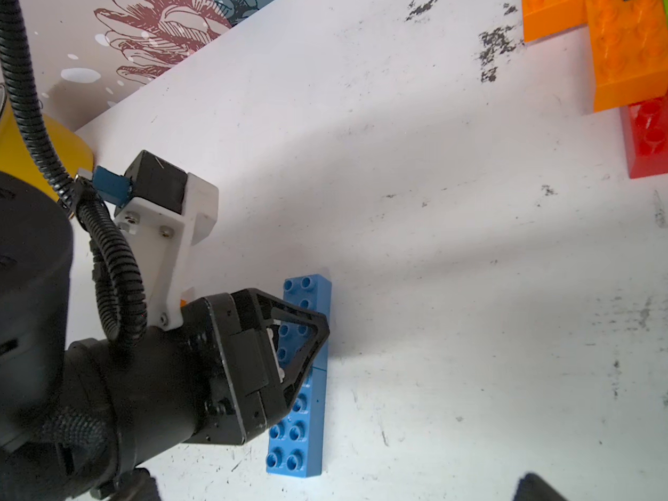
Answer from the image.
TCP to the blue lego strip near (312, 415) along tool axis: 11.3 centimetres
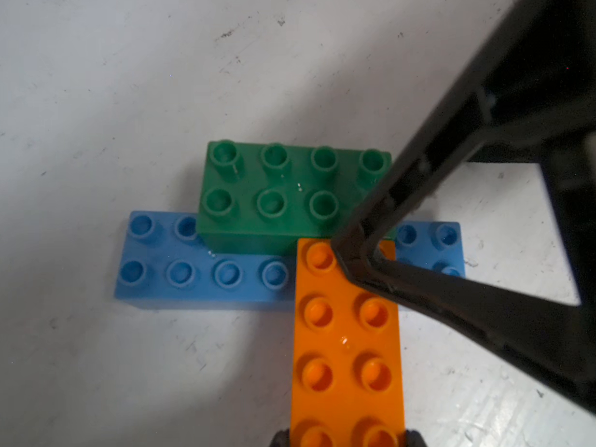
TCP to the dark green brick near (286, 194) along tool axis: 4.0 centimetres
